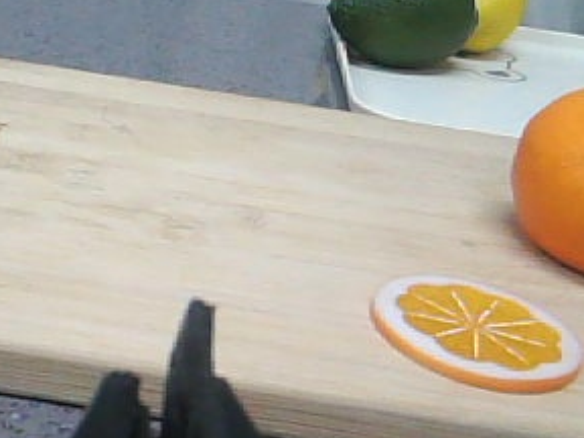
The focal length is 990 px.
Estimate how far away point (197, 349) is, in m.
0.12
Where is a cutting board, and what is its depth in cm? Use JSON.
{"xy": [31, 246], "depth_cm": 30.2}
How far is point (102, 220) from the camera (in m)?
0.33
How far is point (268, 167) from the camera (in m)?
0.39
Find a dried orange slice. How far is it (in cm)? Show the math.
Pixel: (471, 331)
Opposite edges: (376, 297), (576, 370)
Size in the image = √((576 − 376)² + (370 − 297)²) = 213 px
Physical size ≈ 5.7 cm
Distance = focal length × physical size / size in the image = 990 × 5.7 / 213 = 26.5 cm
